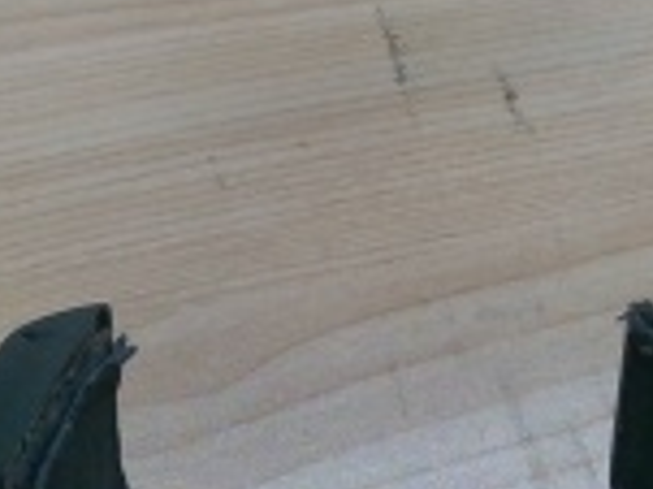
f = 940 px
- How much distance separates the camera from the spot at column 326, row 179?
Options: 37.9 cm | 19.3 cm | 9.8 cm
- 19.3 cm
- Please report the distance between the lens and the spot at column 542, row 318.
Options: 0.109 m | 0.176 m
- 0.176 m
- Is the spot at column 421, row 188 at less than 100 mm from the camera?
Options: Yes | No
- No
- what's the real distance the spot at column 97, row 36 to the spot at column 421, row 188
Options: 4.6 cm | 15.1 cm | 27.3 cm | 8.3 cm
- 8.3 cm
